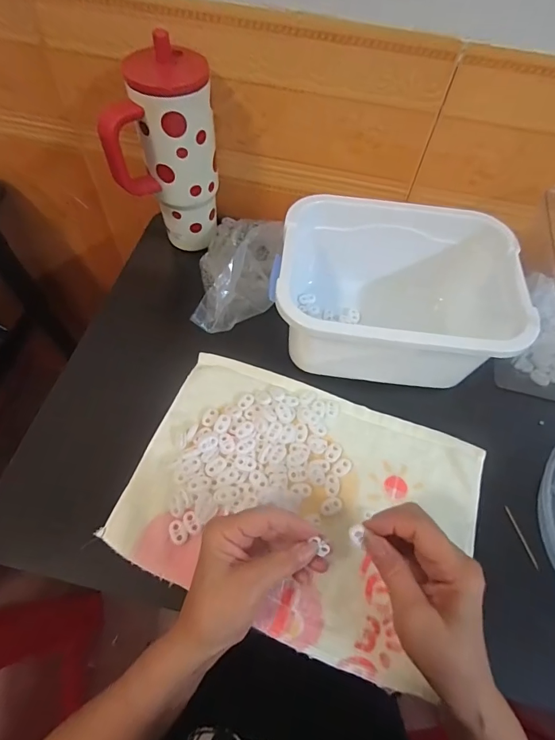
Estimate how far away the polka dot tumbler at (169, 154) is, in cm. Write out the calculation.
Edges: (161, 28), (179, 249)
Real size ≈ 26.6 cm
Apparent size = sqrt((179 - 161)^2 + (249 - 28)^2) = 222 px
Focal length ≈ 400 px
Distance = focal length * real size / apparent size = 400 * 26.6 / 222 = 47.9 cm
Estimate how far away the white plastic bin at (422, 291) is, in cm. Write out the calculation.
Edges: (274, 295), (529, 295)
Real size ≈ 29.0 cm
Apparent size = 529 - 274 = 255 px
Distance = focal length * real size / apparent size = 400 * 29.0 / 255 = 45.5 cm
